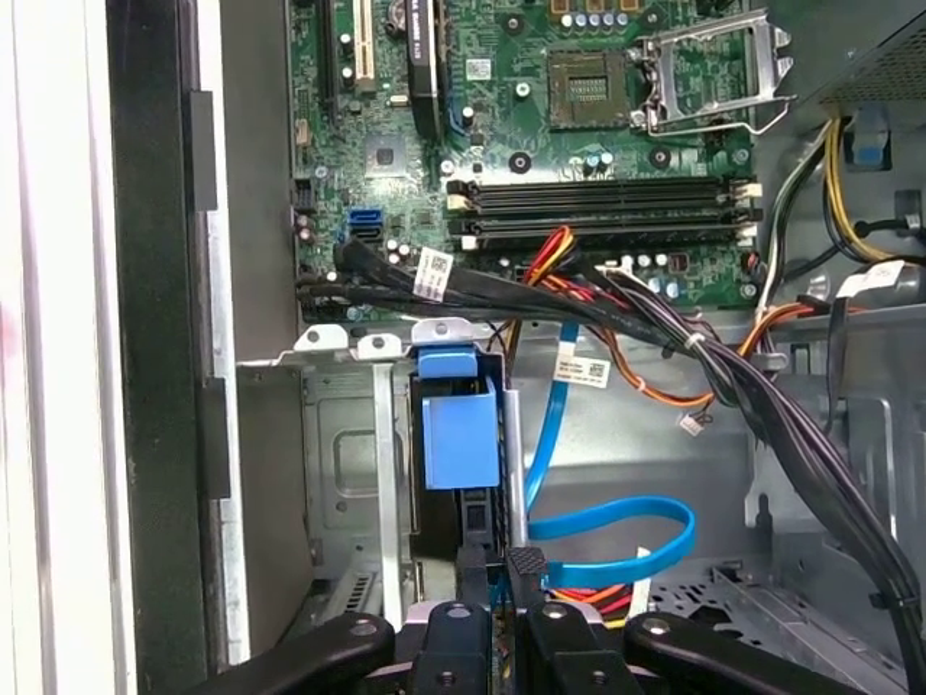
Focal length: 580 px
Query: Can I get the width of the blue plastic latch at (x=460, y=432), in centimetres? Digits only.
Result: 2.1
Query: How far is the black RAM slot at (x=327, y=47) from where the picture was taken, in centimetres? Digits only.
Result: 29.1
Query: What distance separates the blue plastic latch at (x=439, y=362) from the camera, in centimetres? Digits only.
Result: 15.8
